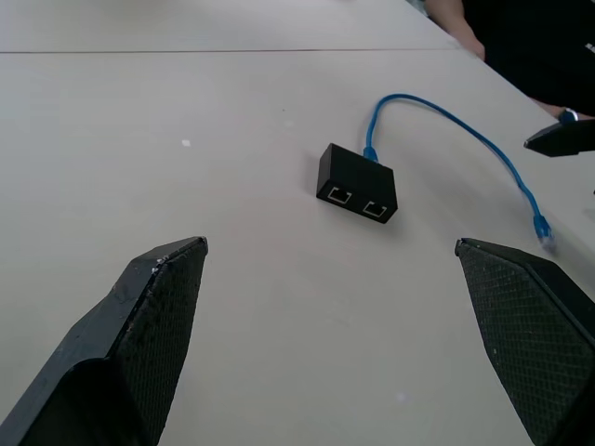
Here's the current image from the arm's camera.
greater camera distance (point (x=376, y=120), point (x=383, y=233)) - Point (x=376, y=120)
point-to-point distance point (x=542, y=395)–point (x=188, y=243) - 8.1 cm
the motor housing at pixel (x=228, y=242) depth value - Not found
